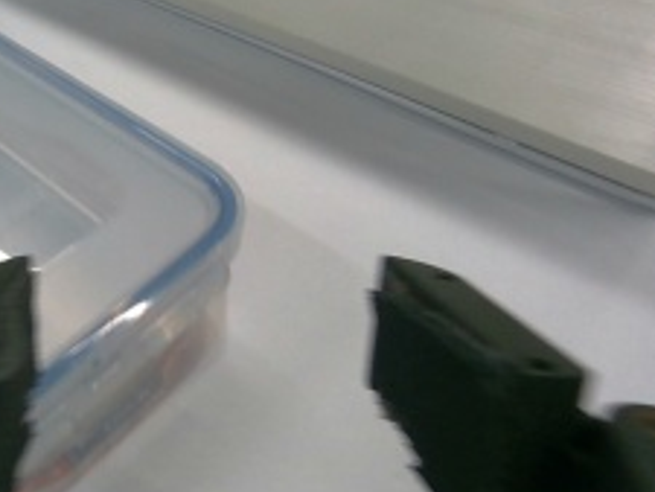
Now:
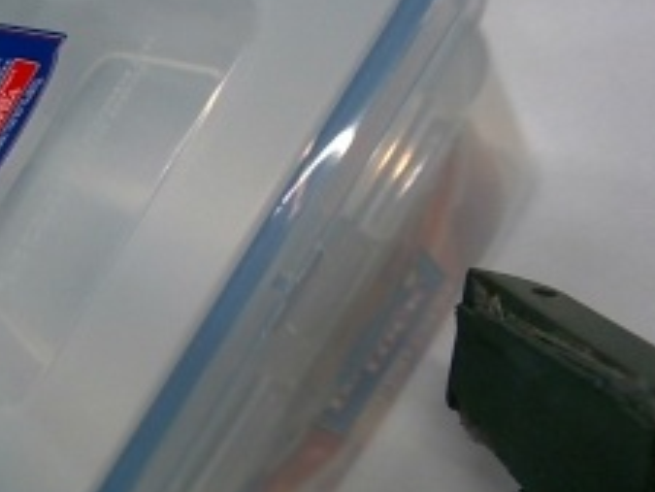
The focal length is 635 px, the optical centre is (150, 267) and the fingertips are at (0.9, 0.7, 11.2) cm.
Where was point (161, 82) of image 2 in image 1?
[56, 209]
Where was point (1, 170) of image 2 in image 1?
out of view
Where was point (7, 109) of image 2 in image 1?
out of view
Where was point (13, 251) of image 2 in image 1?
out of view
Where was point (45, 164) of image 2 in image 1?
out of view
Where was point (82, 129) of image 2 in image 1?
out of view
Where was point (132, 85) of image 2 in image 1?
[34, 201]
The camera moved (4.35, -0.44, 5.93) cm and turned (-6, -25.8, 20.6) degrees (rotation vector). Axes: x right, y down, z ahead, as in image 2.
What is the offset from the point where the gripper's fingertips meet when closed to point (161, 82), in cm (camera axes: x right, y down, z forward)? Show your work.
Same point in image 1: (56, 209)
Lens distortion: small
Corrected for the turn = (56, 209) rotated by (6, 25.8, -20.6) degrees = (315, 124)
Shift in x = 315 − 161 = 154 px
Pixels from centre = 315 − 150 = 165 px
Depth = (focal length × move right − pixels from centre × move ahead) / shift = (635 × 4.35 − 165 × 5.93) / 154 = (2762.25 − 978.45) / 154 = 1783.8 / 154 = 11.6 cm
Right of the camera = (x − centre x) × depth / focal length = (161 − 150) × 11.6 / 635 = 0.2 cm
Down from the camera = (y − centre y) × depth / focal length = (82 − 267) × 11.6 / 635 = -3.4 cm
From the fingertips = (right, down, depth) − fingertips = (0.2, -3.4, 11.6) − (0.9, 0.7, 11.2) = (-0.7, -4.1, 0.4) cm
Between the fingers? no
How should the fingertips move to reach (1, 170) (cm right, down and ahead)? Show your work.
Same point in image 1: out of view, so can't triangulate
Depth by eye ≈ 14.9 cm
Right of the camera = (x − centre x) × depth / focal length = (1 − 150) × 14.9 / 635 = -3.5 cm
Down from the camera = (y − centre y) × depth / focal length = (170 − 267) × 14.9 / 635 = -2.3 cm
From the fingertips = (right, down, depth) − fingertips = (-3.5, -2.3, 14.9) − (0.9, 0.7, 11.2) = (-4.4, -3.0, 3.7) cm
Between the fingers? no
